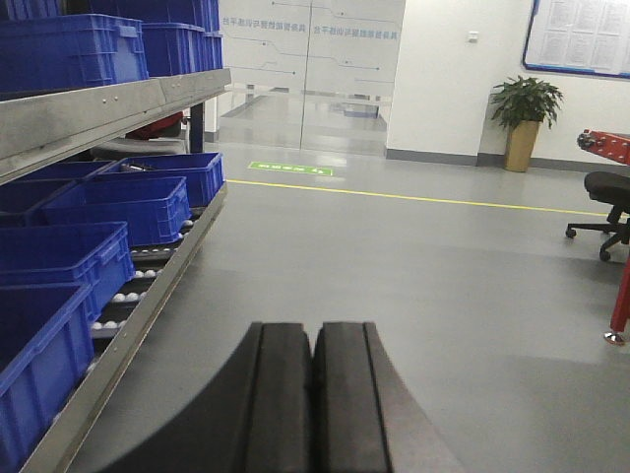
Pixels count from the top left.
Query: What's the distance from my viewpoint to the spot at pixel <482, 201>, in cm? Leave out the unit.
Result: 381.7
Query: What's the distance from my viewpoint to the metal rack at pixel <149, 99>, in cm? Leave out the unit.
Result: 119.8
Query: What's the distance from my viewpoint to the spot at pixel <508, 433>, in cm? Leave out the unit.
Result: 142.6
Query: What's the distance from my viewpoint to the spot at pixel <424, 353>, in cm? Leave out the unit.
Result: 177.3
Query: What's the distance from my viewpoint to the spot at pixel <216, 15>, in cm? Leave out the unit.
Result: 205.8
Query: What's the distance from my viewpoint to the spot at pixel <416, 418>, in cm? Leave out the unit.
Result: 8.6
